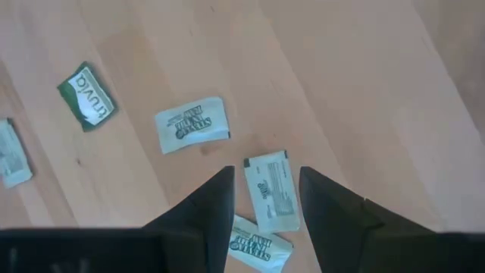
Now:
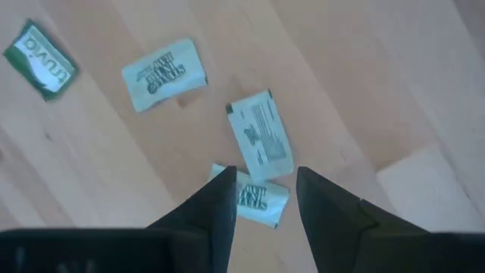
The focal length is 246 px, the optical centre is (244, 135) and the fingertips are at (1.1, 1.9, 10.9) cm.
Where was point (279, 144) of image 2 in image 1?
[288, 202]
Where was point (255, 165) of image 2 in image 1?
[264, 218]
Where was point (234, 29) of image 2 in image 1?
[260, 94]
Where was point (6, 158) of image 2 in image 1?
[39, 174]
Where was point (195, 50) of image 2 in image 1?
[223, 107]
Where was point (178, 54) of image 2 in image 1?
[207, 109]
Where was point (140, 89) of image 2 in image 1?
[169, 134]
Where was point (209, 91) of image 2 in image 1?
[230, 144]
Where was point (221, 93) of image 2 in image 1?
[241, 148]
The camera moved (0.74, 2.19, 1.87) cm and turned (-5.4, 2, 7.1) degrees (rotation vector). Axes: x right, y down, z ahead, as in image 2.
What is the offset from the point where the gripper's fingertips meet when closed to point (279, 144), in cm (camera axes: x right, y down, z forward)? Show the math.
Match in image 1: (288, 202)
Lens distortion: small
Corrected for the turn = (288, 202) rotated by (5.4, -2, -7.1) degrees = (285, 172)
Parallax in y = 172 - 144 = 28 px
Pixels from centre = 172 - 135 = 37 px
Depth = (focal length * move down - pixels from centre * move ahead) / parallax = (246 * 2.19 - 37 * 1.87) / 28 = (538.74 - 69.19) / 28 = 469.55 / 28 = 16.8 cm
Right of the camera = (x - centre x) * depth / focal length = (279 - 244) * 16.8 / 246 = 2.4 cm
Down from the camera = (y - centre y) * depth / focal length = (144 - 135) * 16.8 / 246 = 0.6 cm
From the fingertips = (right, down, depth) - fingertips = (2.4, 0.6, 16.8) - (1.1, 1.9, 10.9) = (1.3, -1.3, 5.9) cm
Between the fingers? no
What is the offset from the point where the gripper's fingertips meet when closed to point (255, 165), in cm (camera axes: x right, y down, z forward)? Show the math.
Match in image 1: (264, 218)
Lens distortion: small
Corrected for the turn = (264, 218) rotated by (5.4, -2, -7.1) degrees = (263, 190)
Parallax in y = 190 - 165 = 25 px
Pixels from centre = 190 - 135 = 55 px
Depth = (focal length * move down - pixels from centre * move ahead) / parallax = (246 * 2.19 - 55 * 1.87) / 25 = (538.74 - 102.85) / 25 = 435.89 / 25 = 17.4 cm
Right of the camera = (x - centre x) * depth / focal length = (255 - 244) * 17.4 / 246 = 0.8 cm
Down from the camera = (y - centre y) * depth / focal length = (165 - 135) * 17.4 / 246 = 2.1 cm
From the fingertips = (right, down, depth) - fingertips = (0.8, 2.1, 17.4) - (1.1, 1.9, 10.9) = (-0.3, 0.2, 6.5) cm
Between the fingers? no
